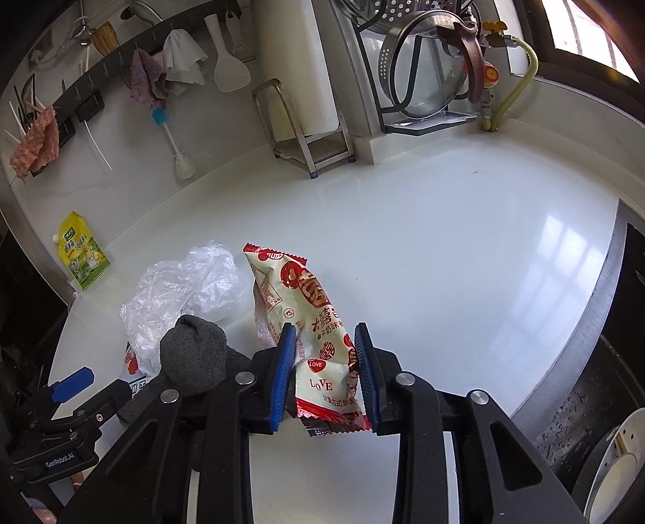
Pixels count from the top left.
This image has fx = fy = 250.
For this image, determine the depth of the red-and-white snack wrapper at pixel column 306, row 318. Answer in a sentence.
I'd say 134 millimetres.
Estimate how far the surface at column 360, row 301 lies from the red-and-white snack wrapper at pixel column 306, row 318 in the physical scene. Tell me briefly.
Approximately 59 millimetres.
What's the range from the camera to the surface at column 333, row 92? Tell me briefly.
About 231 millimetres.
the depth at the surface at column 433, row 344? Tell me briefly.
Maybe 140 millimetres.
